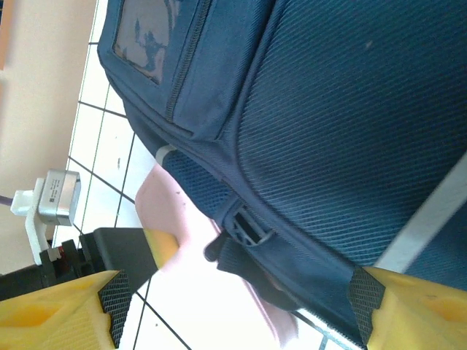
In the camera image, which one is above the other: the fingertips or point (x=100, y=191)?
Point (x=100, y=191).
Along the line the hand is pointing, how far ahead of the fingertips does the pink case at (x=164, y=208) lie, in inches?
7.4 in.
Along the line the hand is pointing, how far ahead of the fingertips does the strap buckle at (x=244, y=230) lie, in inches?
2.6 in.
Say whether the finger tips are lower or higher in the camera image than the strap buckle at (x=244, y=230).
Lower.
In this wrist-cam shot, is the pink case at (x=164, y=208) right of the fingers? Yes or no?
No.
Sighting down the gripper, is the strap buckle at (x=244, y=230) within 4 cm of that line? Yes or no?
Yes.
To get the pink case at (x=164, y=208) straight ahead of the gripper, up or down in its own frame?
Down.
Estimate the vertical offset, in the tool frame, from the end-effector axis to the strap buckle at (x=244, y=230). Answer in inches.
1.1 in down.
